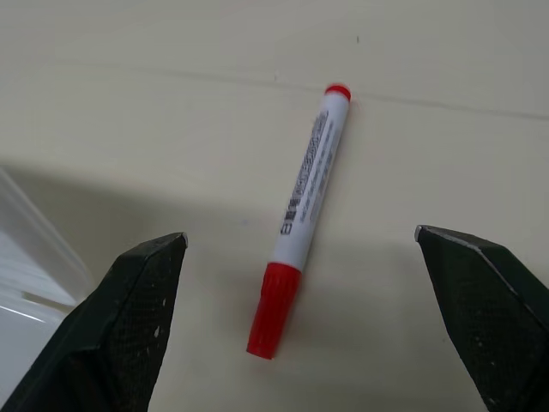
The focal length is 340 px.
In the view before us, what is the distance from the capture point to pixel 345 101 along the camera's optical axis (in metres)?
0.17

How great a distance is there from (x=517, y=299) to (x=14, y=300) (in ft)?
0.56

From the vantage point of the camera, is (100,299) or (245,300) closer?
(100,299)

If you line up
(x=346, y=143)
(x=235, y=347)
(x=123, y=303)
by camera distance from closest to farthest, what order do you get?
(x=123, y=303)
(x=235, y=347)
(x=346, y=143)

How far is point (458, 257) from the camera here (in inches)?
3.16

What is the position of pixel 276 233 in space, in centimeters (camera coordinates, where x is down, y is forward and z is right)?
(1.2, 14.8, 0.3)

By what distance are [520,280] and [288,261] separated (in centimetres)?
8.0

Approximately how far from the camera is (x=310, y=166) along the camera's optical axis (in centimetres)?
15.4

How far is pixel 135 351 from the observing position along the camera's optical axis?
0.07 meters

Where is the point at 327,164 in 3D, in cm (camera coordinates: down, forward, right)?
(-2.0, 15.5, 2.6)

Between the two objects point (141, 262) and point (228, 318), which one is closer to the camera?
point (141, 262)

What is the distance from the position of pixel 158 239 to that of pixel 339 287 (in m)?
0.07

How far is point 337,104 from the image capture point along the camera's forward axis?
0.555 ft

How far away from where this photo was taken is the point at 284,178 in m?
0.16

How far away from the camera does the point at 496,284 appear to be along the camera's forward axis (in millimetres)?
67

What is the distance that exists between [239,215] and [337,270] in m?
0.05

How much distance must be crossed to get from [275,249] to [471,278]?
3.00 inches

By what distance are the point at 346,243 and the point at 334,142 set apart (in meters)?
0.05

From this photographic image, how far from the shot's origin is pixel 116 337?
0.06 meters

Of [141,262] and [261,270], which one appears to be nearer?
[141,262]

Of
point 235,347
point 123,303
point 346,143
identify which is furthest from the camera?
point 346,143

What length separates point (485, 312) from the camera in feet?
0.23

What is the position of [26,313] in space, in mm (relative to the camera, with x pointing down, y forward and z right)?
(43, 136, -100)
